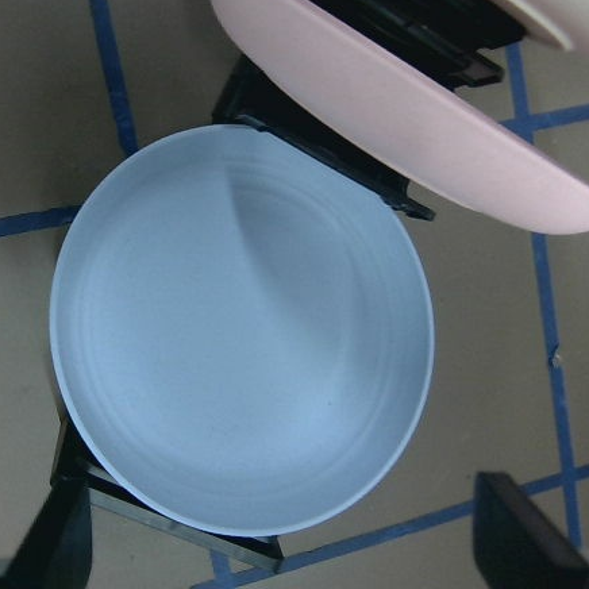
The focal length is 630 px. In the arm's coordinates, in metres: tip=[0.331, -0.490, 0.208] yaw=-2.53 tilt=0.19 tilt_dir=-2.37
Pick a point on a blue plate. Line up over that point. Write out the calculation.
Blue plate: at (237, 333)
Going straight down, the gripper lands at: (190, 347)
Offset right in the picture ≈ 0.027 m
Offset up in the picture ≈ 0.007 m
Picture right, in the arm's axes = (cos(yaw), sin(yaw)) = (cos(-2.53), sin(-2.53)) = (-0.819, -0.574)
Picture up, in the arm's axes = (-sin(yaw), cos(yaw)) = (0.574, -0.819)
Move = offset right × picture right + offset up × picture up = 0.027 × (-0.819, -0.574) + 0.007 × (0.574, -0.819) = (-0.018, -0.021) m
New position = tip + move = (0.331, -0.490) + (-0.018, -0.021) = (0.313, -0.511) m
Distance to move = √((-0.018)² + (-0.021)²) = 0.028 m
Lined up before the move (within 0.02 m)? 0.028 ≥ 0.02, so no
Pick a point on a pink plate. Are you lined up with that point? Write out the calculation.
Pink plate: at (400, 103)
Going straight down, the gripper lands at: (190, 347)
Offset right in the picture ≈ 0.047 m
Offset up in the picture ≈ 0.103 m
Picture right, in the arm's axes = (cos(yaw), sin(yaw)) = (cos(-2.53), sin(-2.53)) = (-0.819, -0.574)
Picture up, in the arm's axes = (-sin(yaw), cos(yaw)) = (0.574, -0.819)
Move = offset right × picture right + offset up × picture up = 0.047 × (-0.819, -0.574) + 0.103 × (0.574, -0.819) = (0.021, -0.111) m
New position = tip + move = (0.331, -0.490) + (0.021, -0.111) = (0.352, -0.601) m
Distance to move = √(0.021² + (-0.111)²) = 0.113 m
Lined up (within 0.02 m)? 0.113 ≥ 0.02, so no
